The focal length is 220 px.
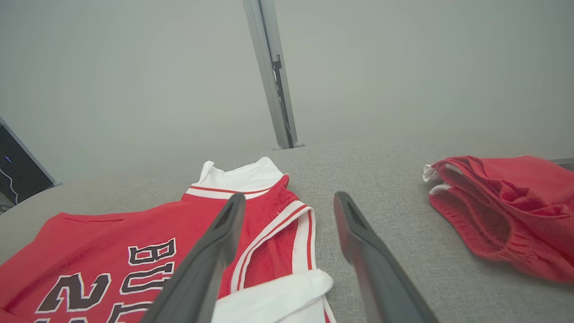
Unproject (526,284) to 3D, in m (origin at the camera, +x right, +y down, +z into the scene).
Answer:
(0.181, 0.081, 0.155)

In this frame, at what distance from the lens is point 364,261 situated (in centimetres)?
7.3

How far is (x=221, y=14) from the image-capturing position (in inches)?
21.82

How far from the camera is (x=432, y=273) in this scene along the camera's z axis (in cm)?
17.6

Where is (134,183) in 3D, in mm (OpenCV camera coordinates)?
(-291, 12, 425)

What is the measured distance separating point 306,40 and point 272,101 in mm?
182

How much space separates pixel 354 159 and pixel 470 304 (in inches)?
8.98

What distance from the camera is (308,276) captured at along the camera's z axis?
174 millimetres

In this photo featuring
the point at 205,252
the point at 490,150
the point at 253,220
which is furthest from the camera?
the point at 490,150

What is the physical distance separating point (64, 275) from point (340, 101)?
2.189 ft

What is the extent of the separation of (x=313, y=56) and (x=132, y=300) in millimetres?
626

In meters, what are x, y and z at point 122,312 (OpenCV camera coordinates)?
(-0.146, 0.122, 0.193)

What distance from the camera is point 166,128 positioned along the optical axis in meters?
0.730

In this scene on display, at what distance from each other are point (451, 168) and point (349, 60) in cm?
48.5

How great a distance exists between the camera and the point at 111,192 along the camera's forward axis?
41.1 cm

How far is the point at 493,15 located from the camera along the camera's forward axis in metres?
0.499

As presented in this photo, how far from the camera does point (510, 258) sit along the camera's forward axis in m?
0.150

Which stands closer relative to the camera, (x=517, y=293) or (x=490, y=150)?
(x=517, y=293)

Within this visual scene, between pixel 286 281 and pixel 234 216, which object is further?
pixel 286 281

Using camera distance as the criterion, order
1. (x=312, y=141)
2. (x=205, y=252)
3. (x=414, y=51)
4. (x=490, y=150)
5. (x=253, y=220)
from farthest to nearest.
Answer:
(x=312, y=141)
(x=414, y=51)
(x=490, y=150)
(x=253, y=220)
(x=205, y=252)

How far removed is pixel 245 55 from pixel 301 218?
1.755 ft

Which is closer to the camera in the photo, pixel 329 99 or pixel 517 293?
pixel 517 293

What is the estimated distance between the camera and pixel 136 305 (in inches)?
7.71
